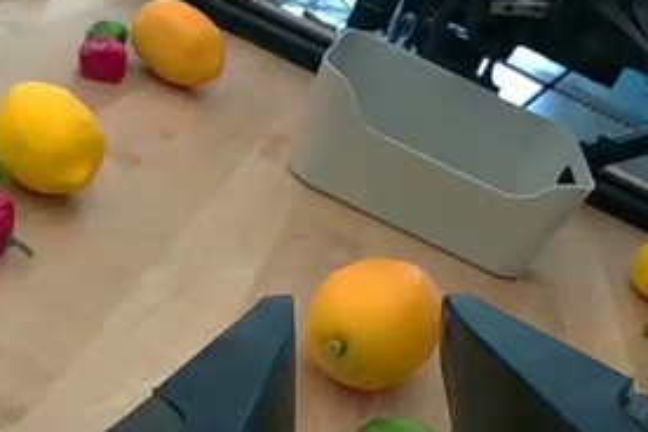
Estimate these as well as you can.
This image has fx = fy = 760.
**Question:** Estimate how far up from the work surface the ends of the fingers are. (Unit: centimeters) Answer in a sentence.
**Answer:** I'd estimate 15cm.

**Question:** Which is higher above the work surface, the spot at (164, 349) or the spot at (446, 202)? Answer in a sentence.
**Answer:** The spot at (446, 202) is higher.

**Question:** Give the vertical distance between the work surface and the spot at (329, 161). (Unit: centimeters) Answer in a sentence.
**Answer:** Its height is 2cm.

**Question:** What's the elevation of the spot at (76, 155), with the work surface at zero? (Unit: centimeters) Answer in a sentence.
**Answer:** It's 3cm up.

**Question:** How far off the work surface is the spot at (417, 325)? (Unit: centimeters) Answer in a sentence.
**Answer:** It's 4cm up.

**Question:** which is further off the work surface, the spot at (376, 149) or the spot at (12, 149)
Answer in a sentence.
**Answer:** It's the spot at (376, 149).

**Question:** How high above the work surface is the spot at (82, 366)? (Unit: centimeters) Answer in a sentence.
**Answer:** Its height is 0cm.

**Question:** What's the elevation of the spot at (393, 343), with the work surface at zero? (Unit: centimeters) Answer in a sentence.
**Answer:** Its height is 4cm.

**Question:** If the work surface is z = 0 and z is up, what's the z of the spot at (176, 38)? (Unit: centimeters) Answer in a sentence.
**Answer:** Its height is 4cm.

